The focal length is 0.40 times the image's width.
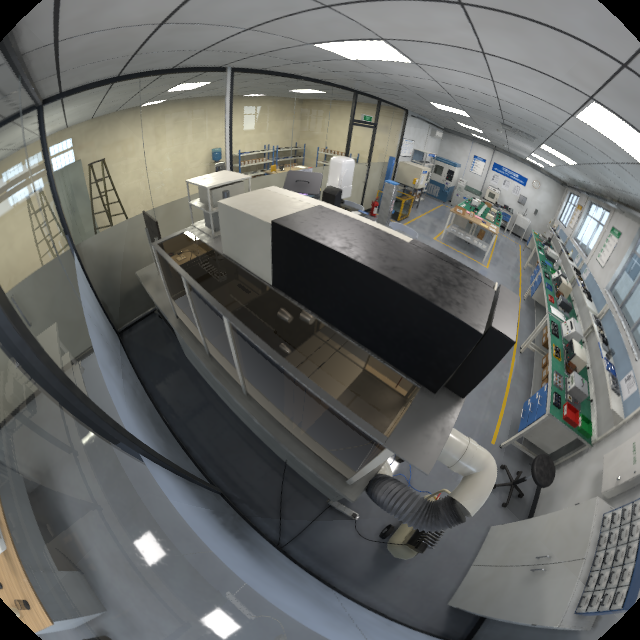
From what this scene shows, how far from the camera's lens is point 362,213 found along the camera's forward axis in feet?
11.078

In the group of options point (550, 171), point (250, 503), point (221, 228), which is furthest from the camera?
point (550, 171)

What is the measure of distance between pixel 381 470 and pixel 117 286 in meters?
3.200

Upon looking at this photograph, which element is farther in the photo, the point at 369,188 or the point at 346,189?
the point at 369,188

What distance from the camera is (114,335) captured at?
217.8 centimetres

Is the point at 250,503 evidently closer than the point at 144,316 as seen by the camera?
Yes

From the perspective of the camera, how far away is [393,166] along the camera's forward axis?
5.342 meters

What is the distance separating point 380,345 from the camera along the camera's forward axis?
2.976 ft

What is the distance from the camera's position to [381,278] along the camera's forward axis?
756 mm

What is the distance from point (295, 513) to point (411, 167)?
732.9 cm

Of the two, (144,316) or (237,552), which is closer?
(237,552)

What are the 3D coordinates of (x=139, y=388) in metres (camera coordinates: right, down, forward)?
(-1.598, 0.607, 1.814)

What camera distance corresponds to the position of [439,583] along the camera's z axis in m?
1.110

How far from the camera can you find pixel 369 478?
1.212 m

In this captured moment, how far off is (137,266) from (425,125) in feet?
27.041

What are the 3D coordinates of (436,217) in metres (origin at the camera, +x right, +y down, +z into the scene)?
(3.432, -3.020, 6.578)

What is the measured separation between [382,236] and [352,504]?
76.99 inches

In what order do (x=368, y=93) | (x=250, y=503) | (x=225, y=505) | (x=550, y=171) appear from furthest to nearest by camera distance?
(x=550, y=171), (x=368, y=93), (x=250, y=503), (x=225, y=505)

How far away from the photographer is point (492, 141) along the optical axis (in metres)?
5.075

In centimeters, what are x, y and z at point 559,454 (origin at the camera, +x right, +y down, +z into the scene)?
(261.8, 147.0, 162.3)

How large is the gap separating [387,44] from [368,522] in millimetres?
3488

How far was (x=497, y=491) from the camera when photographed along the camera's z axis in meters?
1.681

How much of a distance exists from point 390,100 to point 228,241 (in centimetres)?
522.2
